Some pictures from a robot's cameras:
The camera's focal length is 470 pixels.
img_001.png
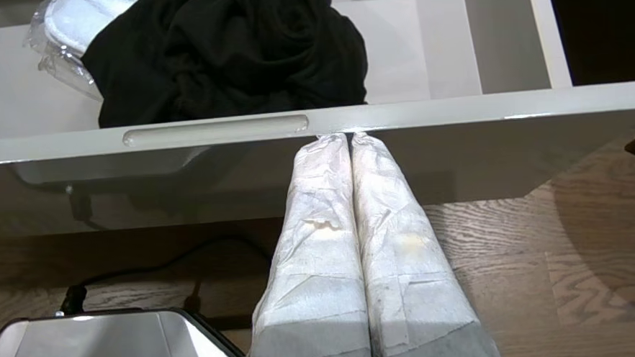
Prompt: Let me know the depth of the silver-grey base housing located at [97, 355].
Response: Depth: 60.6 cm.

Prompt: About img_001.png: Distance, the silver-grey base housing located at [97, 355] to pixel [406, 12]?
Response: Somewhere around 59.3 cm.

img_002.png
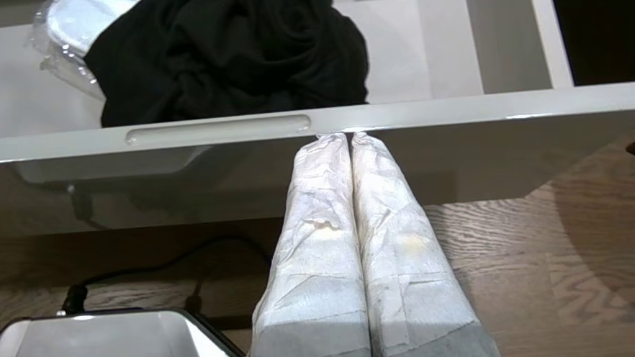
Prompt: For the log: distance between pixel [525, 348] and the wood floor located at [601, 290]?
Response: About 17.4 cm, straight-line.

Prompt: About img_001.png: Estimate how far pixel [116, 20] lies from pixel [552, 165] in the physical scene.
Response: Around 45.9 cm.

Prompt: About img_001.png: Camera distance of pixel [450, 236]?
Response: I'd say 87.5 cm.

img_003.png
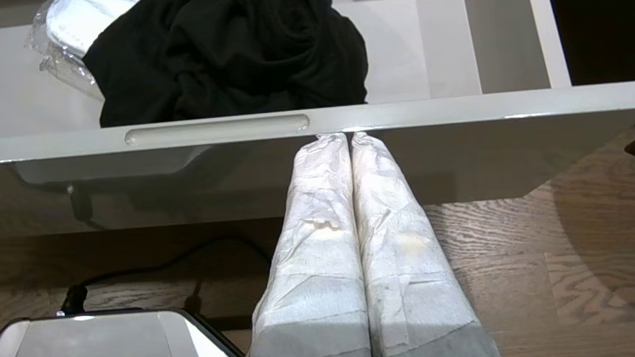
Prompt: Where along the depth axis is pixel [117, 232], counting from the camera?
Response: About 92.2 cm from the camera.

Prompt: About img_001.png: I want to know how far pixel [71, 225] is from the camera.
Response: Close to 49.1 cm.

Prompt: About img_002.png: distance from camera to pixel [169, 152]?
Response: The camera is 31.9 cm from pixel [169, 152].

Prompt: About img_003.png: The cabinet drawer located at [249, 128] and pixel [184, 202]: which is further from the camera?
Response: I'd go with pixel [184, 202].

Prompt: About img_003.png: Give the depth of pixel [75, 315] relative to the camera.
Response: The depth is 63.1 cm.

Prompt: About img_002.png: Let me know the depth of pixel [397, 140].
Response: 32.0 cm.

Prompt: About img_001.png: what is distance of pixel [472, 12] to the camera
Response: Approximately 53.3 cm.

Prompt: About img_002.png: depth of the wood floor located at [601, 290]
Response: It's 82.6 cm away.

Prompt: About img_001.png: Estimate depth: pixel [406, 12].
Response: Around 56.6 cm.

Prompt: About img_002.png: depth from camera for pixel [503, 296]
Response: The depth is 83.3 cm.

